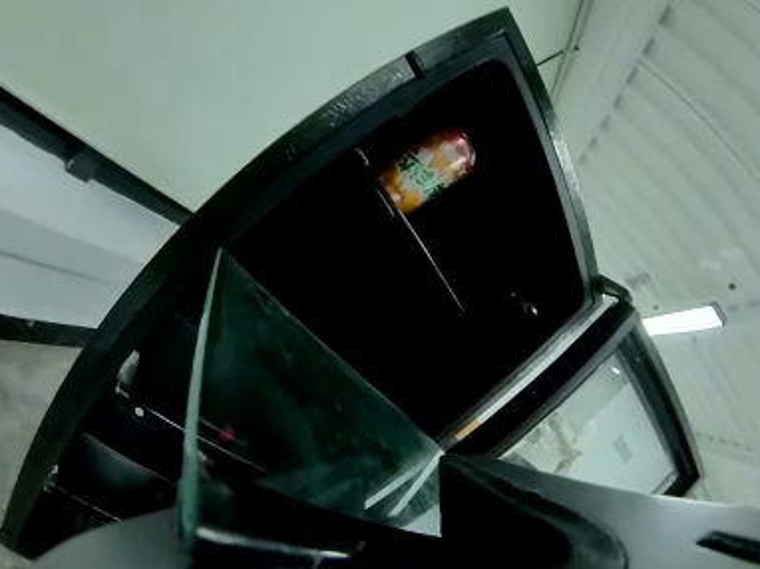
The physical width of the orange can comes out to 2.0 inches.
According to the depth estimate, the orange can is 11.1 inches from the camera.
